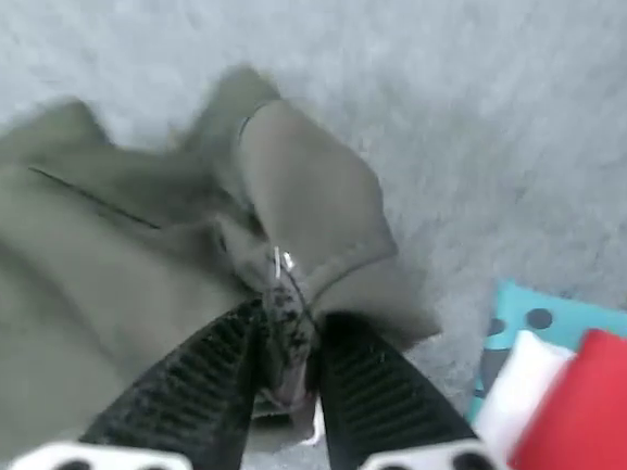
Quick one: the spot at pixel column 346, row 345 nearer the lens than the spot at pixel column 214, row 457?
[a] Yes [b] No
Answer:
b
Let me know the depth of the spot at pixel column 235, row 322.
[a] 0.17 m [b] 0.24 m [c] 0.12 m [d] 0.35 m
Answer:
c
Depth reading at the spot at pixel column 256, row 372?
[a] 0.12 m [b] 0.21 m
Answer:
a
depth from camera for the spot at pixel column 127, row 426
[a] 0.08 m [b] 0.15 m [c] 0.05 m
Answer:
a
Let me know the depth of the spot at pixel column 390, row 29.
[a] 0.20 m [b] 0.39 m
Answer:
a
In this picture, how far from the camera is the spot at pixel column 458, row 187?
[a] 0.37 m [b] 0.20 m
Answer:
b
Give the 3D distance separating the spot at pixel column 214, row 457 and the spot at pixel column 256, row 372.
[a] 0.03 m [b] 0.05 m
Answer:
a
